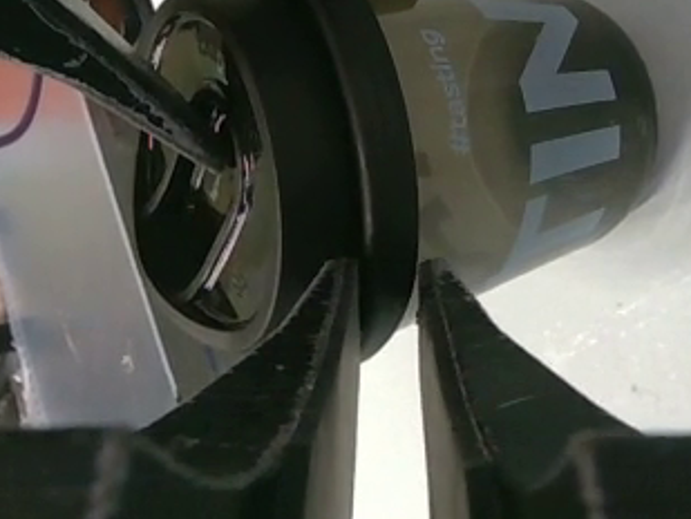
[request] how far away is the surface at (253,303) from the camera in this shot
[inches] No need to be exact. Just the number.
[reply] 7
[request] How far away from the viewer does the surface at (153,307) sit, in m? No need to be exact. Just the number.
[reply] 0.52
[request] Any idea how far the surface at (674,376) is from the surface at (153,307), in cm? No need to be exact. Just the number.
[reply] 35
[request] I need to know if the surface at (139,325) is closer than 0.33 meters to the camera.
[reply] no
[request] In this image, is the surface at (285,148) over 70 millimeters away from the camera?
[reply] yes
